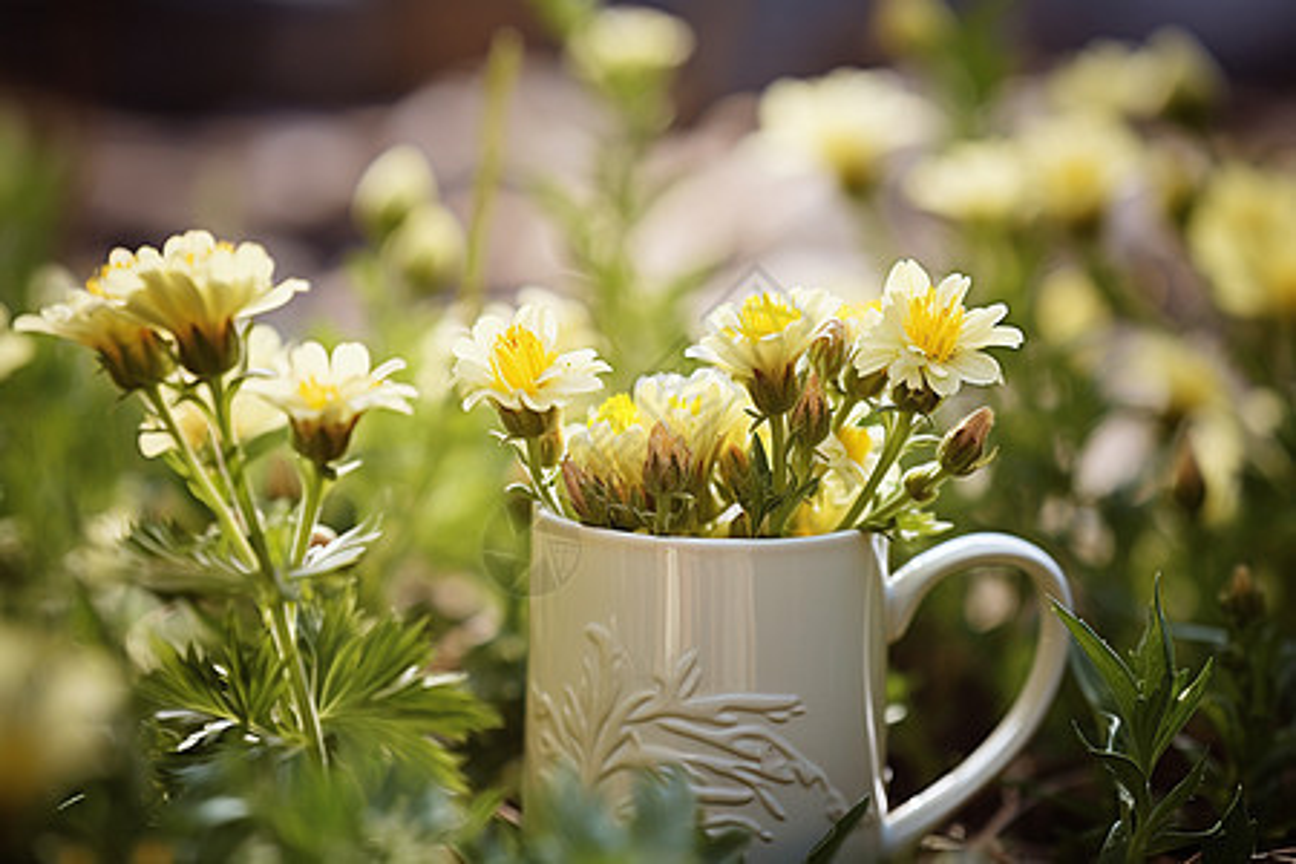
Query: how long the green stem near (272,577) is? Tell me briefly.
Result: Probably 9.1 centimeters.
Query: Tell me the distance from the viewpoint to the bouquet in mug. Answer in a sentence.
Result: The depth is 50.0 centimeters.
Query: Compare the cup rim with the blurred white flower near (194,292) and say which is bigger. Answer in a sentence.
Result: The bigger one is the cup rim.
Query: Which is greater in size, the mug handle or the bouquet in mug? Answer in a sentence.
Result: The bouquet in mug is larger.
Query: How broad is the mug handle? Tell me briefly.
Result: Somewhere near 4.2 centimeters.
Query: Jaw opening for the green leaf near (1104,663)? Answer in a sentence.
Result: It's about 0.6 centimeters across.
